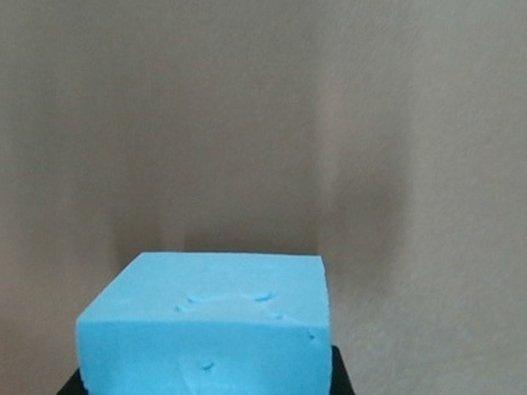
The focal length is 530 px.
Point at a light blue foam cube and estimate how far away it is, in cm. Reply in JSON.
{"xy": [206, 358], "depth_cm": 12.1}
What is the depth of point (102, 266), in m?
0.193
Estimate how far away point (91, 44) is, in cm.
18.5
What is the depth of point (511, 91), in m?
0.172
